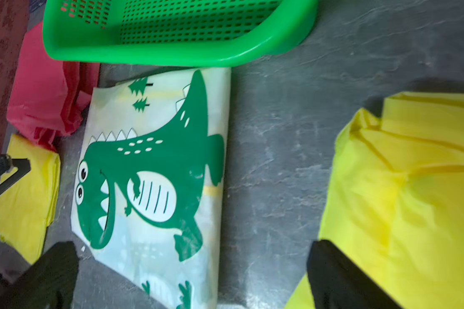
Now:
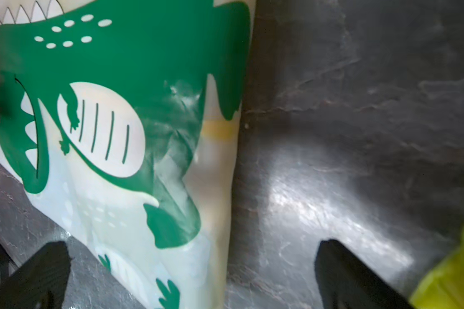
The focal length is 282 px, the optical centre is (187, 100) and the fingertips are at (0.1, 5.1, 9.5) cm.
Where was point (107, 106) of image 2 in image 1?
[157, 182]
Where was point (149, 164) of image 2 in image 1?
[178, 211]
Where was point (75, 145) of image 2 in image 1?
[136, 207]
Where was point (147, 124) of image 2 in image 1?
[177, 189]
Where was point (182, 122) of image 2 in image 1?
[194, 187]
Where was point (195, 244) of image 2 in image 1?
[199, 253]
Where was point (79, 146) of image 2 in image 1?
[138, 208]
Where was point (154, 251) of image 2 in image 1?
[178, 264]
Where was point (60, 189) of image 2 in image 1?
[119, 242]
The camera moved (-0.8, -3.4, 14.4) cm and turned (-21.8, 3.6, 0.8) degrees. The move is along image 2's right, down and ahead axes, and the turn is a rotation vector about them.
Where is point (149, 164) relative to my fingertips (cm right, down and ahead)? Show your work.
In image 1: (178, 211)
Lens distortion: small, but non-square pixels can throw off triangulation
Depth by eye ≈ 12.8 cm
Right of the camera ≈ -1.7 cm
Down from the camera ≈ 2.7 cm
Offset = (right, down, depth) − fingertips = (-1.7, 2.7, 12.8) − (0.1, 5.1, 9.5) = (-1.8, -2.4, 3.3) cm
Between the fingers? no
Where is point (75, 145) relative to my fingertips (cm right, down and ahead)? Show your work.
In image 1: (136, 207)
Lens distortion: small, but non-square pixels can throw off triangulation
Depth by eye ≈ 16.2 cm
Right of the camera ≈ -6.4 cm
Down from the camera ≈ 2.4 cm
Offset = (right, down, depth) − fingertips = (-6.4, 2.4, 16.2) − (0.1, 5.1, 9.5) = (-6.5, -2.7, 6.7) cm
Between the fingers? no
